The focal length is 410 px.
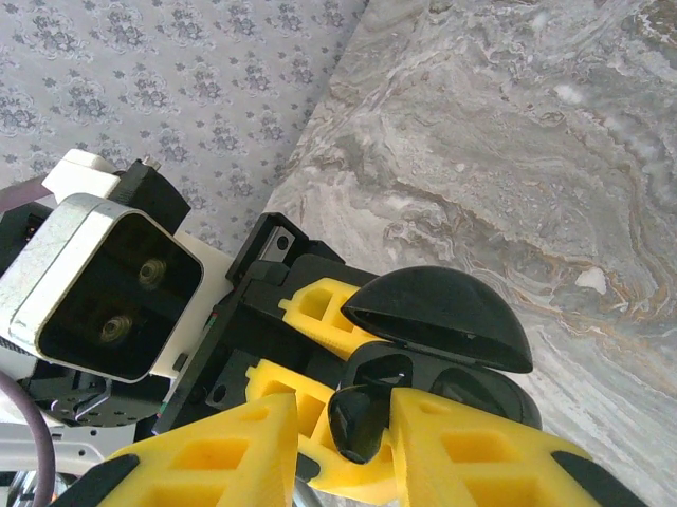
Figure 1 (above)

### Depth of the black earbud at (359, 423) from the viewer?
0.090 m

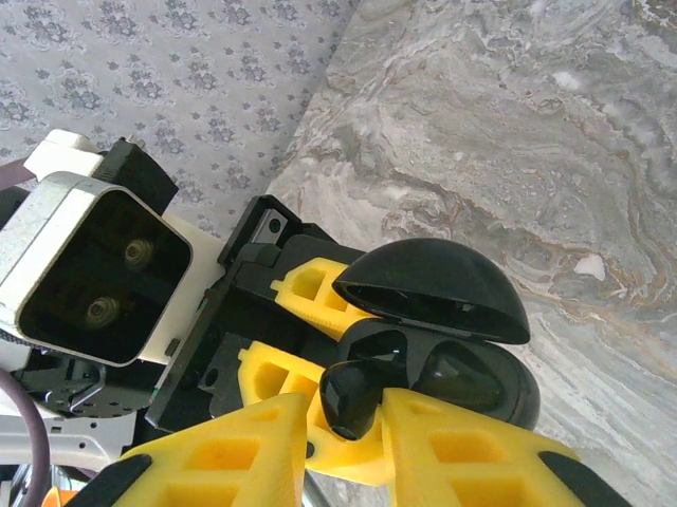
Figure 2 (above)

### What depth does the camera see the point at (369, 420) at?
0.090 m

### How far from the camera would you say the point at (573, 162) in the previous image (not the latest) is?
0.343 m

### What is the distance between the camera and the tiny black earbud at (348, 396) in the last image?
0.087 m

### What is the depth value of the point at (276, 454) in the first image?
0.069 m

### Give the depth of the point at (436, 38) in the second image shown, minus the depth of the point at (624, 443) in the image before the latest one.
0.262 m

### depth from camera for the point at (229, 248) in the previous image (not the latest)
0.745 m

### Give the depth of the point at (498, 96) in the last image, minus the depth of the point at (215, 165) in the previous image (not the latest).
-0.273 m

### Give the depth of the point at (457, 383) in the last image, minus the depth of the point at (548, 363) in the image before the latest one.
-0.207 m

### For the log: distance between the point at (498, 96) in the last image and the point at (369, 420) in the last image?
0.409 m

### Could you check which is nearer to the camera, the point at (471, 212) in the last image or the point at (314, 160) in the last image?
the point at (471, 212) in the last image

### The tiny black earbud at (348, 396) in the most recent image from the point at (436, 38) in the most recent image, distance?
0.538 m

